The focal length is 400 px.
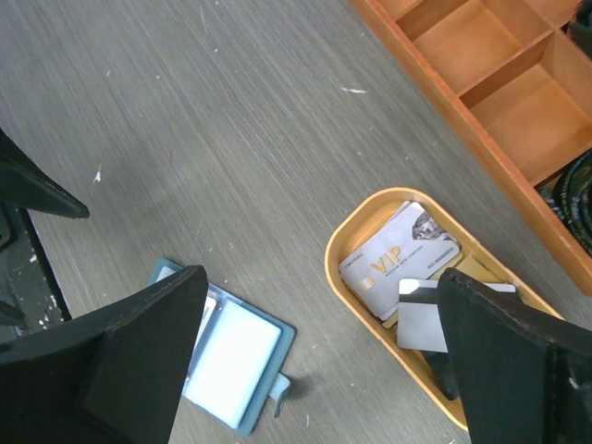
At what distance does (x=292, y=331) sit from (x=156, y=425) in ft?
0.801

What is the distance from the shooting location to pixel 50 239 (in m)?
0.465

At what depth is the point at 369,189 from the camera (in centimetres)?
35.0

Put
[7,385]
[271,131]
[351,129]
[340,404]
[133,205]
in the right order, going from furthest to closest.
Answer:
[133,205]
[271,131]
[351,129]
[340,404]
[7,385]

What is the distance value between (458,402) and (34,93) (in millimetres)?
569

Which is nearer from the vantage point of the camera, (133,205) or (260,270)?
(260,270)

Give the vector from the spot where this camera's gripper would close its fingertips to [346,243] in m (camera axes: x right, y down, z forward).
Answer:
(0.034, -0.002, 0.184)

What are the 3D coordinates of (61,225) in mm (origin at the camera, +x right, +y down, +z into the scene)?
(-259, 4, 463)

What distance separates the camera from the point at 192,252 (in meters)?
0.400

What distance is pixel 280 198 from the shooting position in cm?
37.7

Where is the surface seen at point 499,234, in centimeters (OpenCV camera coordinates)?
(16.4, 1.0, 30.8)

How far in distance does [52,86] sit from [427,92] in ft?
1.441

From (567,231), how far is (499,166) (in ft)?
0.209

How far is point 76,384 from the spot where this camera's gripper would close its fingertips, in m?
0.088

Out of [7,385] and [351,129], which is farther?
[351,129]

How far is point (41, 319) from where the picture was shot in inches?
17.75

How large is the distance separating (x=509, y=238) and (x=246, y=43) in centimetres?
31.4

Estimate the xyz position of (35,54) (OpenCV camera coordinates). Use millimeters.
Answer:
(-320, -208, 518)

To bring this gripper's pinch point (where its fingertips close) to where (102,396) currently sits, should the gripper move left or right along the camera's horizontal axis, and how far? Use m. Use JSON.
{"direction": "left", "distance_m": 0.048}

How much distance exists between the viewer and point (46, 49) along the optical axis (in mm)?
513

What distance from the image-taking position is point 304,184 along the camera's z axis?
0.371 meters

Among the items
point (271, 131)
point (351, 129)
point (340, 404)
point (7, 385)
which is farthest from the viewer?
point (271, 131)

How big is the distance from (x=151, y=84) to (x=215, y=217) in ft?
0.571

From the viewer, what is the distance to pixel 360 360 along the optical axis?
13.02 inches

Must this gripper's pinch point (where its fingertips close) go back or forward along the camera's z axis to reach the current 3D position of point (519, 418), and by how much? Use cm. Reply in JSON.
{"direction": "back", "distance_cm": 6.6}

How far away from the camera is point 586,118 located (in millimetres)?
294

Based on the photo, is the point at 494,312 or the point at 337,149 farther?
the point at 337,149
